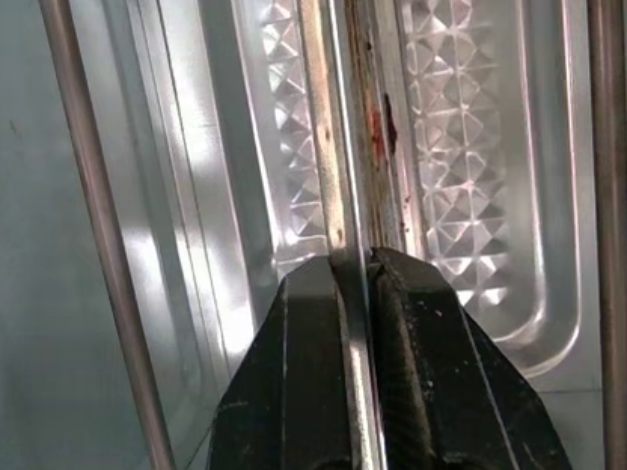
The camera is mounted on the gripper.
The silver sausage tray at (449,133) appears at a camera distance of 23.5 centimeters.
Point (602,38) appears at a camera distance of 9.7 centimeters.
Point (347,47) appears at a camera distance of 8.7 centimeters.
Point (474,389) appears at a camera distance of 6.5 centimeters.
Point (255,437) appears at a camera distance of 6.1 centimeters.
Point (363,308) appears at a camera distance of 8.9 centimeters.
